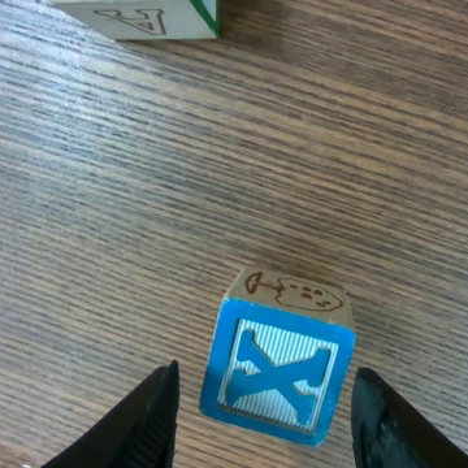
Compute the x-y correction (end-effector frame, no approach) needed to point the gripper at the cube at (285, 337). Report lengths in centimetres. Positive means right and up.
(0.4, 1.8)
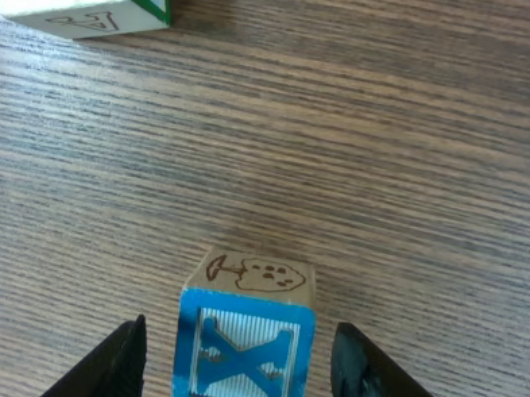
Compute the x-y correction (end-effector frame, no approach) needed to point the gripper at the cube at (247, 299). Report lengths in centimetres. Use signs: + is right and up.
(0.2, 1.6)
